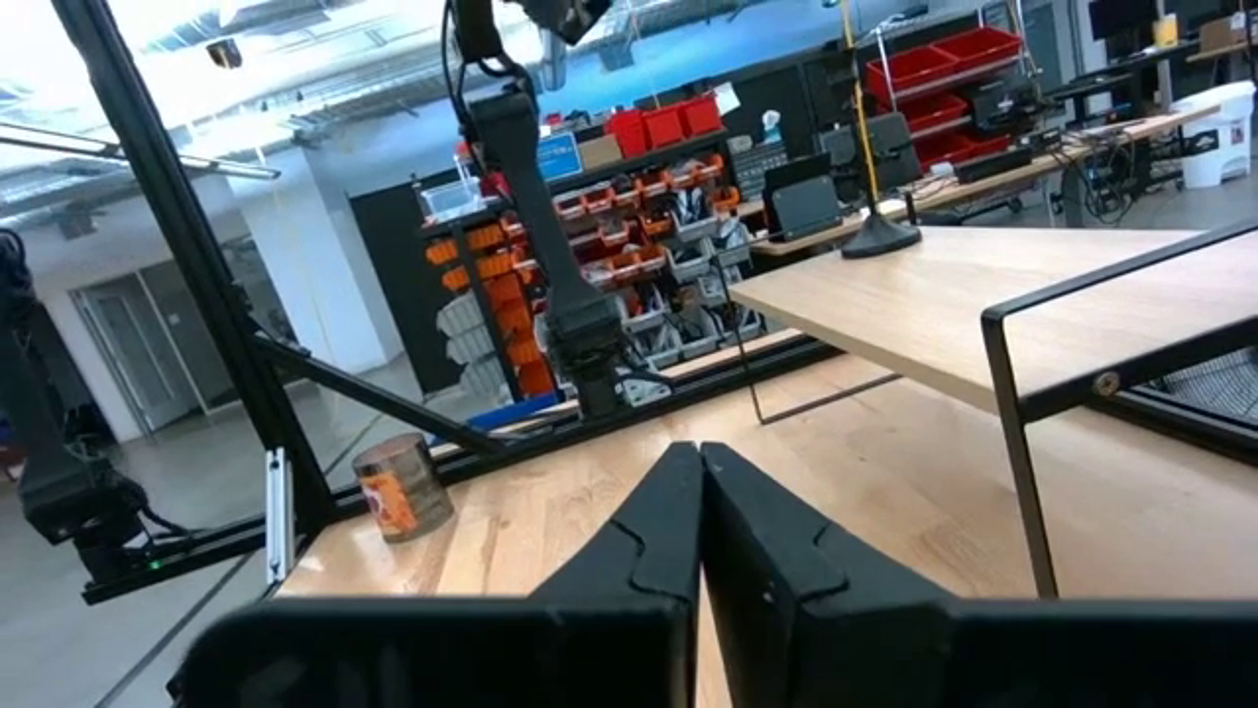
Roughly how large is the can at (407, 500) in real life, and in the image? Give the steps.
Real span ≈ 10.0 cm
Opposite edges: (384, 444), (422, 534)
Span in pixels = √((422 − 384)² + (534 − 444)²) = 98 px
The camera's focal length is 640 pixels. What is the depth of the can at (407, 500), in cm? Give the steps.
Depth = focal length × real span / span in pixels = 640 × 10.0 / 98 = 65.3 cm
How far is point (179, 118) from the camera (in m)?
4.285
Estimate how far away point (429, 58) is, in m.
4.502
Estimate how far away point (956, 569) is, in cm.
36.5
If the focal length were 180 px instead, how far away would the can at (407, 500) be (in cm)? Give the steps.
Depth = focal length × real span / span in pixels = 180 × 10.0 / 98 = 18.4 cm
